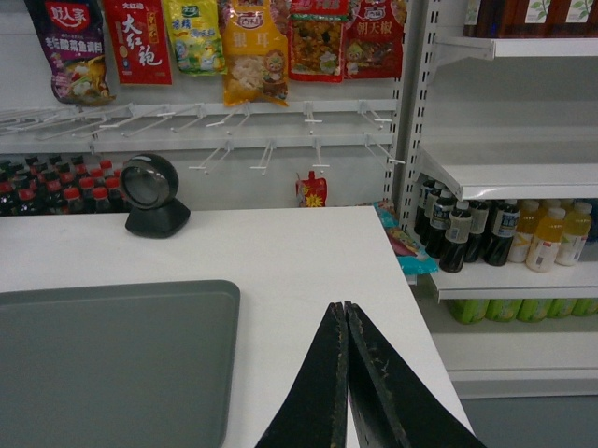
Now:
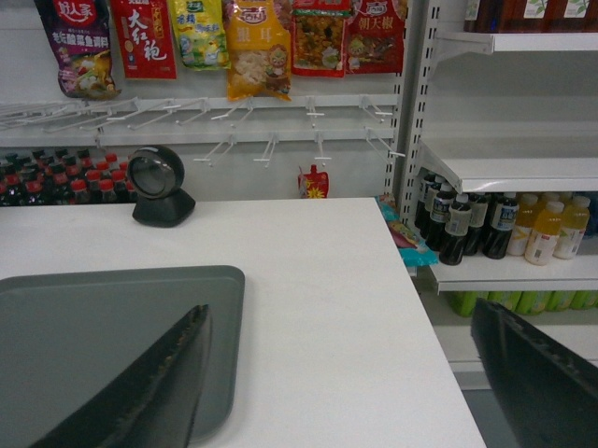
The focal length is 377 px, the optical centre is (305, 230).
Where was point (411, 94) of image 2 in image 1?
[410, 99]
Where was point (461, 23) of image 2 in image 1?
[460, 28]
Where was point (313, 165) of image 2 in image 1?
[311, 171]
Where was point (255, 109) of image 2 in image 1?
[252, 115]
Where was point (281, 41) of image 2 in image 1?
[278, 46]
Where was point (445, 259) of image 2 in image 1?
[445, 266]
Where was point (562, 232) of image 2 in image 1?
[563, 239]
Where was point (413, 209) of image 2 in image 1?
[412, 215]
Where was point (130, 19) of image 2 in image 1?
[124, 24]
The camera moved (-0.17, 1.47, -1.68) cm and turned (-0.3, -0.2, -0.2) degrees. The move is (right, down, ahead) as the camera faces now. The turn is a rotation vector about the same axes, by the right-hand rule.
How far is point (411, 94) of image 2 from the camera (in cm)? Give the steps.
Match in image 1: (410, 99)
Lens distortion: small
Without the rotation = (410, 99) rotated by (0.3, 0.2, 0.2) degrees = (412, 97)
Shift in y = 97 - 94 = 3 px, too small to triangulate
Depth by eye ≈ 109.6 cm
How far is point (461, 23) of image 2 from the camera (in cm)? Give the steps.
Match in image 1: (460, 28)
Lens distortion: small
Without the rotation = (460, 28) rotated by (0.3, 0.2, 0.2) degrees = (463, 26)
Shift in y = 26 - 23 = 3 px, too small to triangulate
Depth by eye ≈ 98.1 cm
